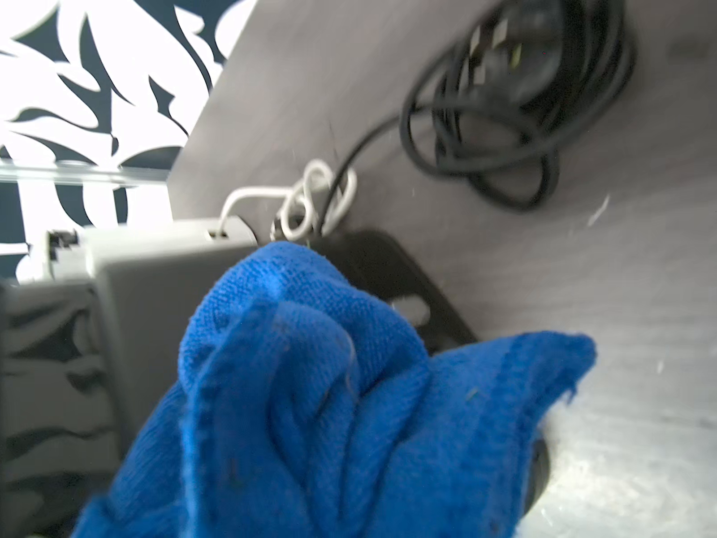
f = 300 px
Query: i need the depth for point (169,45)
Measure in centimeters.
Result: 40.2
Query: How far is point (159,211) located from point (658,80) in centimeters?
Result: 88.6
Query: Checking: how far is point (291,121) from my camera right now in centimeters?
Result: 32.1
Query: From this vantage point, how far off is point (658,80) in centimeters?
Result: 14.0
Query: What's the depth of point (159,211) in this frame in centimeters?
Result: 73.8
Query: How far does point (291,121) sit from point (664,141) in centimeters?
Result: 28.5
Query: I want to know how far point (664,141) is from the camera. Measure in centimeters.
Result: 14.1
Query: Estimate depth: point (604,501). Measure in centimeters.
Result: 16.9
